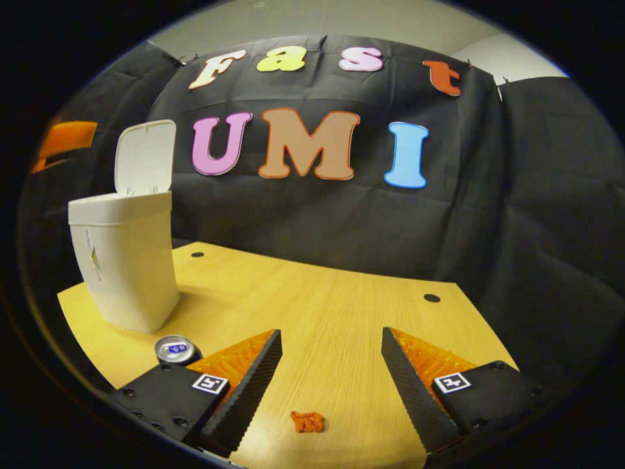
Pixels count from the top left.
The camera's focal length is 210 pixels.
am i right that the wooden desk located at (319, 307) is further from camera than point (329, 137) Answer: No
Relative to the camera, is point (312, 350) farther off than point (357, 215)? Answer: No
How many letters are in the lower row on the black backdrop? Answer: There are three letters in the lower row.
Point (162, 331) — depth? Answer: Looks like 0.296 m.
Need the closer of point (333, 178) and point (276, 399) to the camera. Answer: Point (276, 399) is nearer the lens.
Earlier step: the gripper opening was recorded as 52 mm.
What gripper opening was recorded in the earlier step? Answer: 52 mm
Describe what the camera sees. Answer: A gripper with two black and orange fingers reaches over a light wooden table holding a white bin with its lid open, a small can and a small crumpled orange item. Behind the table hangs a black cloth with colorful letters spelling "Fast UMI".
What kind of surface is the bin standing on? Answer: It is standing on a light wooden tabletop.
